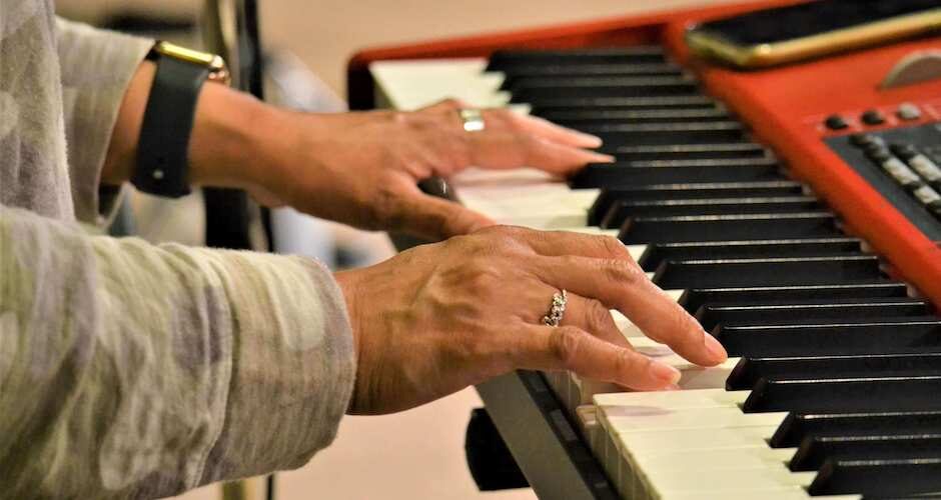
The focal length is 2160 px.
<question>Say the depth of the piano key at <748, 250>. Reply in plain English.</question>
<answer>That's 826 mm.</answer>
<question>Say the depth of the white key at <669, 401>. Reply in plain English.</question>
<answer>That's 725 mm.</answer>
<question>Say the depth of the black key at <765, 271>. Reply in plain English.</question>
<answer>That's 806 mm.</answer>
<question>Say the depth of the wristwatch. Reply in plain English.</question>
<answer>That's 959 mm.</answer>
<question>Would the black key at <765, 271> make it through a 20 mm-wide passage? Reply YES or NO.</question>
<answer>YES</answer>
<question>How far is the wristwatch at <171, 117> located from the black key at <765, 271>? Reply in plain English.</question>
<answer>I get 294 mm.</answer>
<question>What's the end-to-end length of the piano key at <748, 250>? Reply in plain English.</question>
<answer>My estimate is 85 mm.</answer>
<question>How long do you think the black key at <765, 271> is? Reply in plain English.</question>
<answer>Best guess, 83 mm.</answer>
